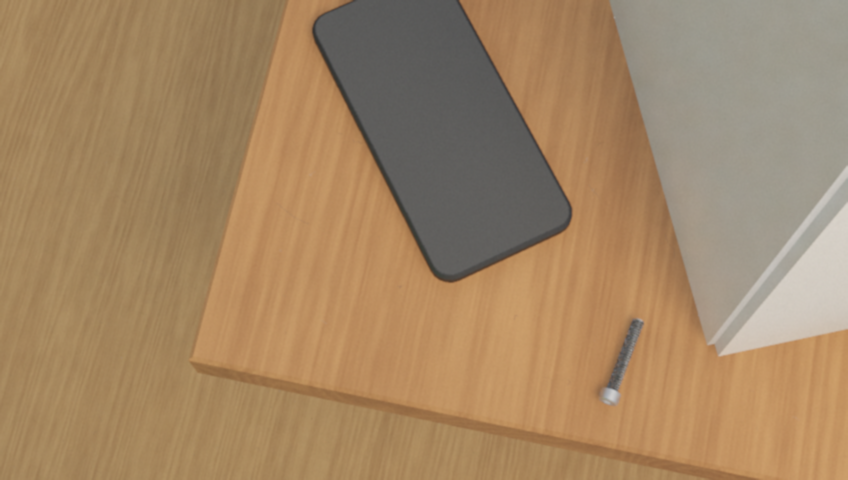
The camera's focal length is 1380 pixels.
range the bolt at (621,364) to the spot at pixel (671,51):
142 mm
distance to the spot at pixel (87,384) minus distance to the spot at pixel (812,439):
716 mm
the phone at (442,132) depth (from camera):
659 mm
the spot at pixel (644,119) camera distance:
666 mm
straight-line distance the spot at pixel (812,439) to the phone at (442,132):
221 mm
